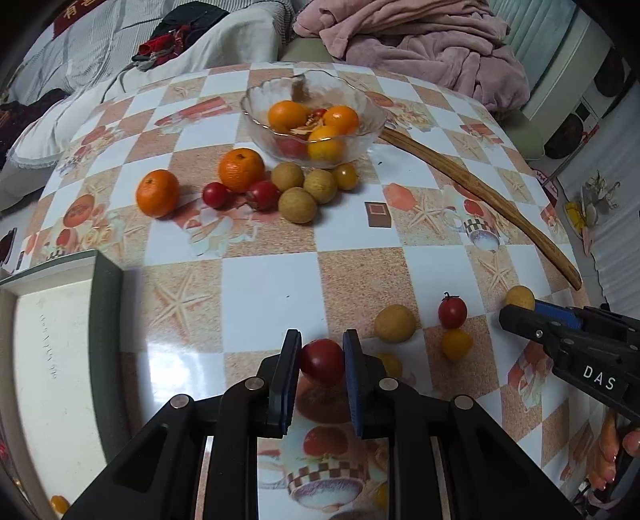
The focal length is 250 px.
Input: Camera distance of the bowl near (256, 105)? Answer in mm. Roughly is fine.
Output: 188 mm
Input: What depth would a depth sensor at the camera report for the oranges near (158, 193)? Answer in mm. Roughly is fine.
Output: 145 mm
Input: which one is more distant the red tomato near (322, 361) or the tablecloth near (272, 280)
Output: The tablecloth
